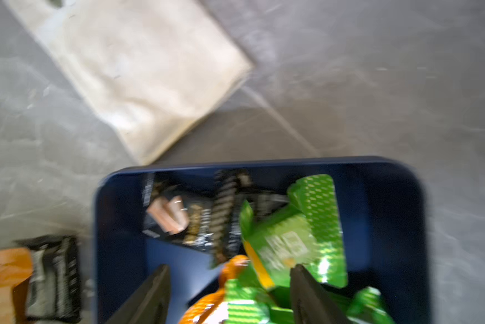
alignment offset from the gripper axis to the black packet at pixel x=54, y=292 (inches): 6.2 left / 3.2 down
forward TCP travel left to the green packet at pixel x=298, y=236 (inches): 1.0
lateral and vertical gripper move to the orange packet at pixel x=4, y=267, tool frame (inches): 8.5 left / 2.9 down
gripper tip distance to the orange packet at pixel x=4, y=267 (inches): 9.3
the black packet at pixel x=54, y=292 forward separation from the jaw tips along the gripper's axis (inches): 1.6
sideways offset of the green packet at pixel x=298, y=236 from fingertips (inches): 1.8 right
